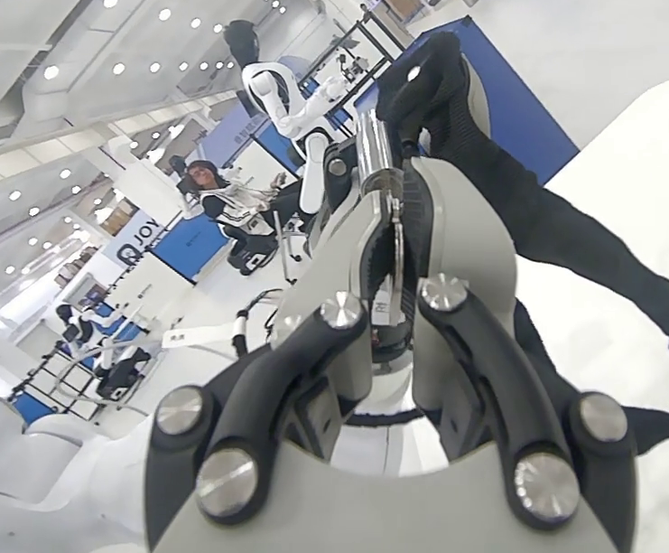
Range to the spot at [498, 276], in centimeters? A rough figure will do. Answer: Roughly 10 cm
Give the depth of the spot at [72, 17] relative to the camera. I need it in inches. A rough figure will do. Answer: Roughly 169 in
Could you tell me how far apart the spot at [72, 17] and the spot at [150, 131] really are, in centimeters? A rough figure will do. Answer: Roughly 179 cm
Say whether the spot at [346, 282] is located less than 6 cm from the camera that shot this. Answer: No
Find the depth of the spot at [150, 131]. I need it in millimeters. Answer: Roughly 5917 mm
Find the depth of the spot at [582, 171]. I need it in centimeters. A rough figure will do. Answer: Roughly 59 cm
